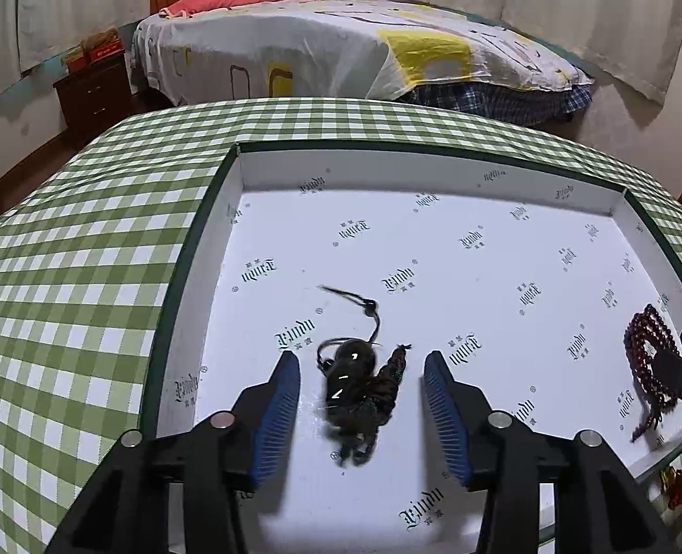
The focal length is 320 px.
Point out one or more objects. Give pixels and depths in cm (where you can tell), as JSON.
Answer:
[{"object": "shallow white-lined box", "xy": [228, 179], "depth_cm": 17.3}, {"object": "nightstand", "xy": [94, 97]}, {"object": "dark pendant", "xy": [358, 392], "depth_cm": 10.9}, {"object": "bed", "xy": [363, 50], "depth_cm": 35.5}]

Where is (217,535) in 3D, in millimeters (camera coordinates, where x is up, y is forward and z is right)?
(-49, 42, -25)

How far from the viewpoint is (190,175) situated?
0.723 ft

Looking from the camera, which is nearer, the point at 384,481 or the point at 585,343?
the point at 384,481

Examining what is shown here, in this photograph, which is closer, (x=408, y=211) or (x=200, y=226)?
(x=200, y=226)

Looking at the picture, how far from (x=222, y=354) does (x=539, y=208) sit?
0.240 m

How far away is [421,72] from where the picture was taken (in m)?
0.393

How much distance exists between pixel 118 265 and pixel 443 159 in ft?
0.718

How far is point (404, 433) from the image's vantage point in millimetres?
114

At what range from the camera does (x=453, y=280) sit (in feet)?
0.535

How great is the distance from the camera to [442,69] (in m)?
0.417

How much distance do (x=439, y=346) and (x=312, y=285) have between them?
0.222 ft

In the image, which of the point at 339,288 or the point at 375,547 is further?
the point at 339,288

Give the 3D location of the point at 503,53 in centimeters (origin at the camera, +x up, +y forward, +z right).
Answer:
(59.2, 60.3, 41.4)

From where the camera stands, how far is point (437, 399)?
9.7 centimetres

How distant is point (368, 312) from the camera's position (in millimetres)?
149

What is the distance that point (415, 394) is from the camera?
0.407 ft

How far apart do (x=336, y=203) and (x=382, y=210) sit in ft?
0.096
